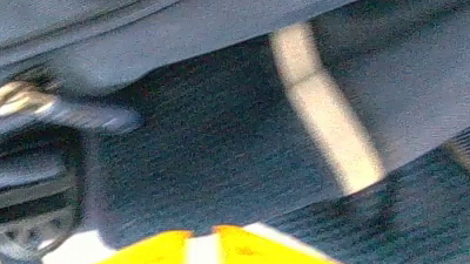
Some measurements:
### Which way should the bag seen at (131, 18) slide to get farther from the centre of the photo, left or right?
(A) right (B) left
B

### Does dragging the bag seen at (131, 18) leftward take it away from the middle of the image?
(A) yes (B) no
A

